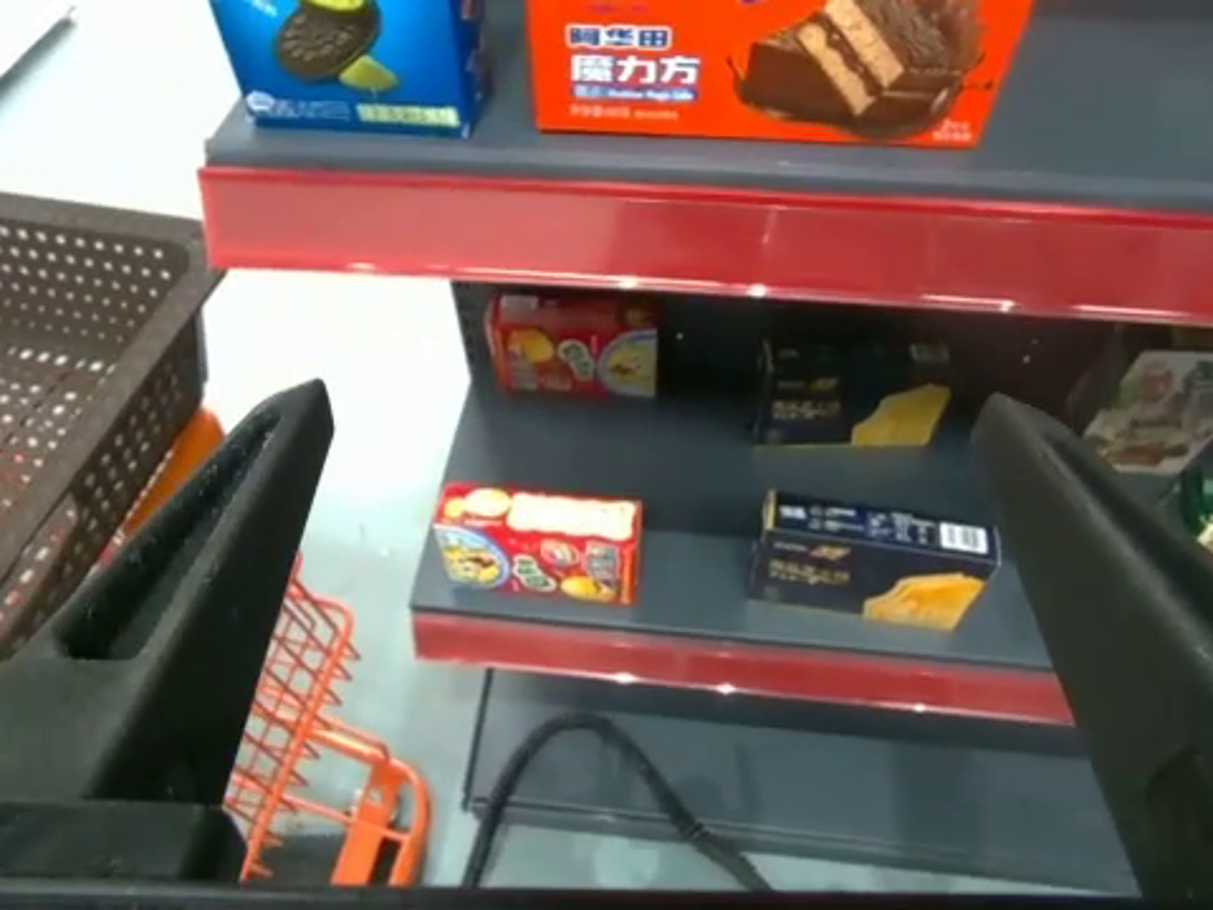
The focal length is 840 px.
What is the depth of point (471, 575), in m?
0.747
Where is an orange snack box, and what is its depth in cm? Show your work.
Position in the image: (572, 342)
Edges: (488, 341), (654, 347)
Span in pixels = sqrt((654 - 488)^2 + (347 - 341)^2) = 166 px
Physical span: about 16.5 cm
Depth = focal length * physical span / span in pixels = 840 * 16.5 / 166 = 83.5 cm
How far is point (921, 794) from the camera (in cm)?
110.3
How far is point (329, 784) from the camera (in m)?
1.132
